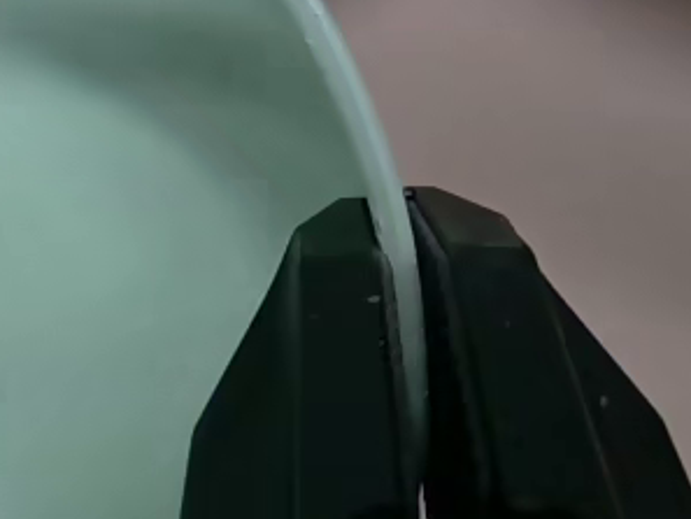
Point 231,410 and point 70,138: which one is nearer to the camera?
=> Point 231,410.
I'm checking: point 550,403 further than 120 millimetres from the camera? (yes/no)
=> No.
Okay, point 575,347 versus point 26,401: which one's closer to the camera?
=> Point 575,347.
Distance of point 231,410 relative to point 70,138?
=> About 68 millimetres.
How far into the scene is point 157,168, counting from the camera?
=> About 120 millimetres.
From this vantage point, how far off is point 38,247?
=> About 126 millimetres.
